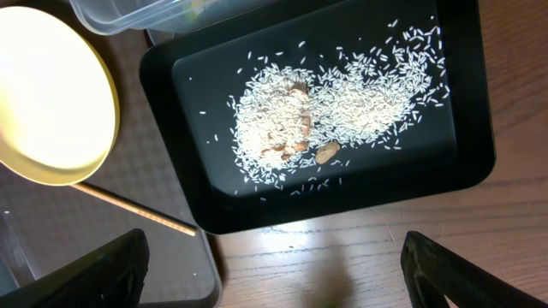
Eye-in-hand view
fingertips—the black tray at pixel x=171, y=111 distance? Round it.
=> 22 cm
